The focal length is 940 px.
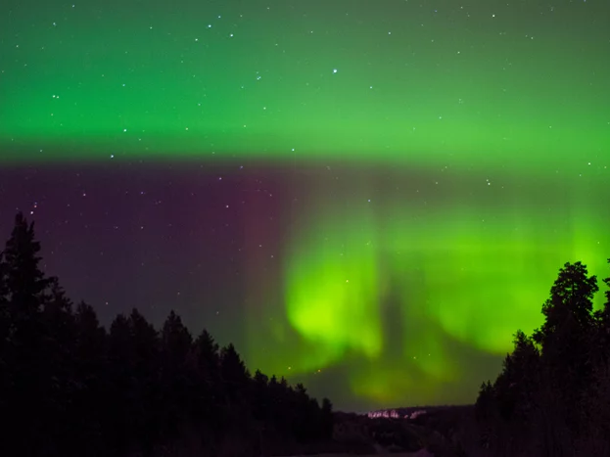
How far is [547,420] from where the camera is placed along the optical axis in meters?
39.4

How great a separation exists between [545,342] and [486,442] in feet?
25.1

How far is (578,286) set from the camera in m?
59.4

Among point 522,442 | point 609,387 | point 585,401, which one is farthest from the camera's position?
point 522,442

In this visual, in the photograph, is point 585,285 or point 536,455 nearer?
point 536,455

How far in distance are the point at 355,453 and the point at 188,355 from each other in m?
16.5

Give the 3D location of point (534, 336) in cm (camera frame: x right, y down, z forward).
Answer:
(1599, 752, 6558)

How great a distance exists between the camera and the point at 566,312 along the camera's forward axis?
192 feet

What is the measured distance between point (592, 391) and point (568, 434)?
3.40 meters

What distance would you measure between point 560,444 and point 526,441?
10.6 m

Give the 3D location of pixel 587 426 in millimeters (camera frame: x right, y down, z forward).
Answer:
(10736, 7504, 35624)

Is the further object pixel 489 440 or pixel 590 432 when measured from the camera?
pixel 489 440

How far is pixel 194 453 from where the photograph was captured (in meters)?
52.8

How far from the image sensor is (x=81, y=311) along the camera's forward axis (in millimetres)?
66368

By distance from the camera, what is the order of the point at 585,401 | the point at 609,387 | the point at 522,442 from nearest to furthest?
the point at 609,387 < the point at 585,401 < the point at 522,442

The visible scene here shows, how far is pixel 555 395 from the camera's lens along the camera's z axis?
40623mm

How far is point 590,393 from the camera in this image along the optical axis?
42249 mm

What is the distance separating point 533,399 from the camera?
48484 millimetres

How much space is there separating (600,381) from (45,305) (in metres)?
31.5

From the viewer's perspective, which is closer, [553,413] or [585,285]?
[553,413]

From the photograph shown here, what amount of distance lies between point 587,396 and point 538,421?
9.08 feet

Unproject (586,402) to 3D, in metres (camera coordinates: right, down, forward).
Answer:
(11.46, 7.11, 38.30)

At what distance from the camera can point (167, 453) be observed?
5322 cm
